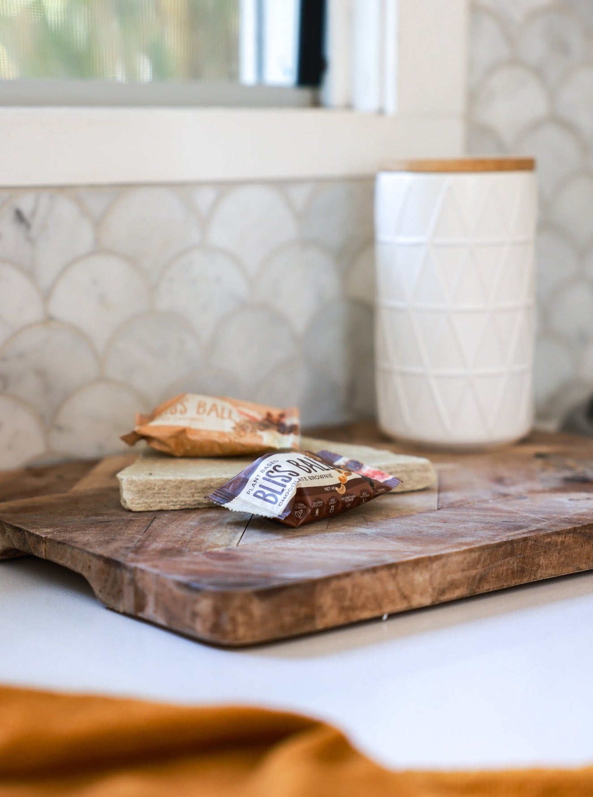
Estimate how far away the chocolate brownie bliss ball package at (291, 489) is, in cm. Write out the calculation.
Endpoints: (214, 491), (398, 485)
True span ≈ 13.3 cm
Span in pixels = √((398 − 214)² + (491 − 485)²) = 184 px
Focal length ≈ 960 px
Distance from the camera = focal length × true span ÷ span in pixels = 960 × 13.3 ÷ 184 = 69.4 cm
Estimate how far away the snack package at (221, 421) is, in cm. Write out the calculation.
Endpoints: (121, 437), (299, 435)
True span ≈ 15.2 cm
Span in pixels = √((299 − 121)² + (437 − 435)²) = 178 px
Distance from the camera = focal length × true span ÷ span in pixels = 960 × 15.2 ÷ 178 = 82.0 cm
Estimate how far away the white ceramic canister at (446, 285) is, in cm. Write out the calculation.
Endpoints: (459, 159), (459, 446)
True span ≈ 28.0 cm
Span in pixels = 446 − 159 = 287 px
Distance from the camera = focal length × true span ÷ span in pixels = 960 × 28.0 ÷ 287 = 93.7 cm
